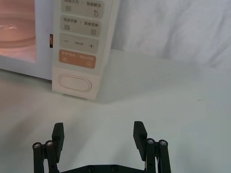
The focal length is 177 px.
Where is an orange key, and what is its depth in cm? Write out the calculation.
Position in the image: (77, 59)
Opposite edges: (58, 55), (95, 62)
Apparent size = √((95 - 58)² + (62 - 55)²) = 38 px
Real size ≈ 5.8 cm
Distance = focal length × real size / apparent size = 177 × 5.8 / 38 = 27.0 cm
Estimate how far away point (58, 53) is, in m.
0.276
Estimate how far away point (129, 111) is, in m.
0.318
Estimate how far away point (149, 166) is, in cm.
13.0
